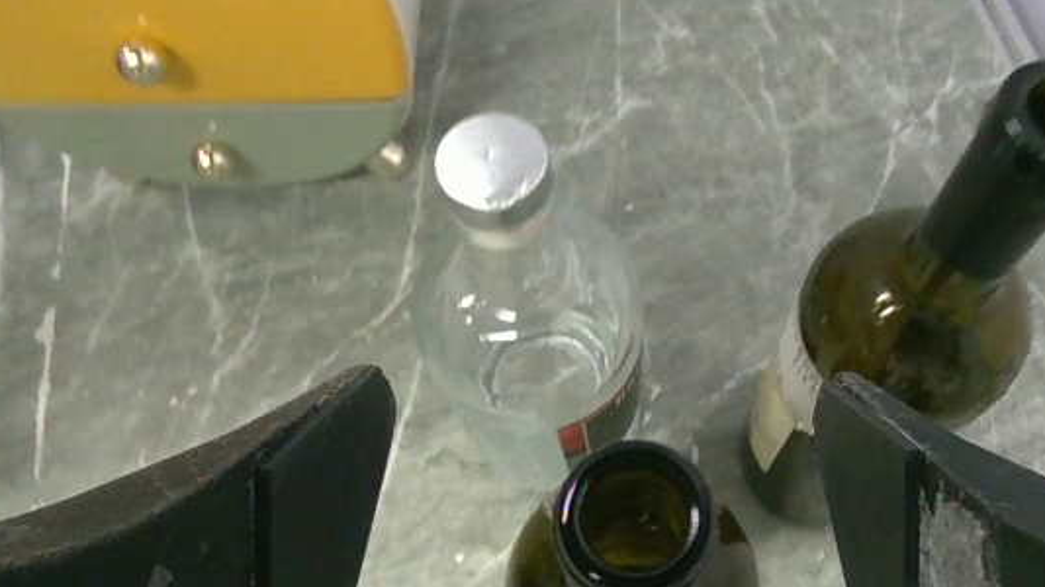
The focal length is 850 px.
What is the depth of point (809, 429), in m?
0.306
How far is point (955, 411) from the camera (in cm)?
26.3
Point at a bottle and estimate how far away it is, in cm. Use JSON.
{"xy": [910, 312], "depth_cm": 24.6}
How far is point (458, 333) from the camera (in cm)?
32.1
